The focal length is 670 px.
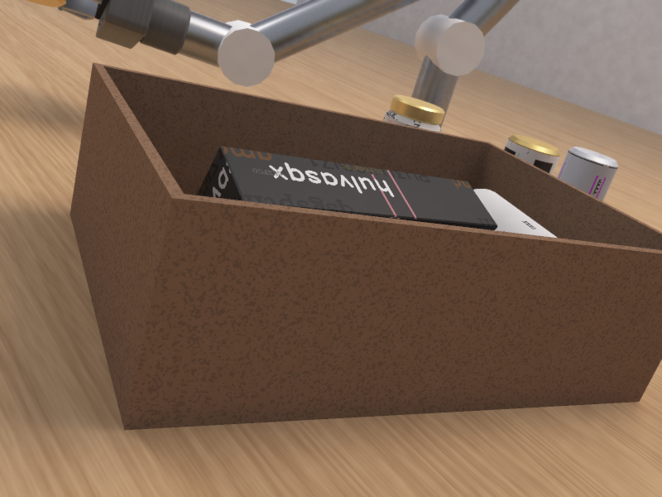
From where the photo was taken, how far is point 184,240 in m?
0.290

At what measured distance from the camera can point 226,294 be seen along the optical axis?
31.1 cm

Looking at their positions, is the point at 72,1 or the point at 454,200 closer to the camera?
the point at 454,200

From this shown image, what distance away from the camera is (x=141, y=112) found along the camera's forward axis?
510 millimetres

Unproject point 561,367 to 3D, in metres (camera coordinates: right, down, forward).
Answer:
(0.153, 0.079, 0.445)

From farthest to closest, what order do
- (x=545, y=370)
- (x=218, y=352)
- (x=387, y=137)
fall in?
(x=387, y=137), (x=545, y=370), (x=218, y=352)

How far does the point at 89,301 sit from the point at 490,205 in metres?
0.294

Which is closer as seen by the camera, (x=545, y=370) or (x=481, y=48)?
(x=545, y=370)

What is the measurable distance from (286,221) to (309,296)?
0.045 m

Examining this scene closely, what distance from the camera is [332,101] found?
1412mm

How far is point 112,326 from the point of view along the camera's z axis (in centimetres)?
36.2

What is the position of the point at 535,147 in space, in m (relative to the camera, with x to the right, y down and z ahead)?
(0.195, -0.097, 0.641)

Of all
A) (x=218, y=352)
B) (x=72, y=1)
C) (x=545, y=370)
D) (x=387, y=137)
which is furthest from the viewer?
(x=72, y=1)

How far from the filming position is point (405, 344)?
374 millimetres

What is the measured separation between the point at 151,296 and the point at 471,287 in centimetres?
17.7

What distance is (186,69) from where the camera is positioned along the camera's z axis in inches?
49.95

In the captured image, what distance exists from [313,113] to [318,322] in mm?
275

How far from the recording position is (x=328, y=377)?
14.22 inches

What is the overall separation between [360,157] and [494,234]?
0.862 feet

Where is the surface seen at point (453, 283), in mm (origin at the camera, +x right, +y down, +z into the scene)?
(67, 19, 369)

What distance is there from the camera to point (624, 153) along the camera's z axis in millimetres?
2081

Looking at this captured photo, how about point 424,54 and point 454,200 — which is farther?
point 424,54

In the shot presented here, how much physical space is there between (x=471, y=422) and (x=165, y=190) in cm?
24.0
